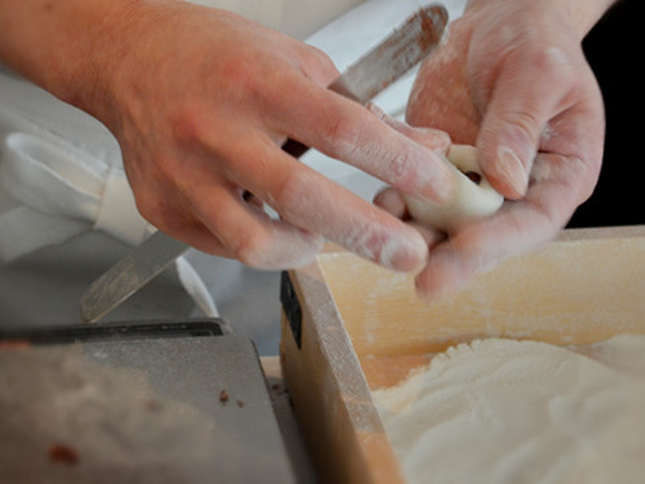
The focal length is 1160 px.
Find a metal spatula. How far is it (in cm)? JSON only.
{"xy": [346, 85], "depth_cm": 51.2}
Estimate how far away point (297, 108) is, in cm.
50.6
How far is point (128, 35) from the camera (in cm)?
55.1
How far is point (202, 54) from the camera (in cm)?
52.0
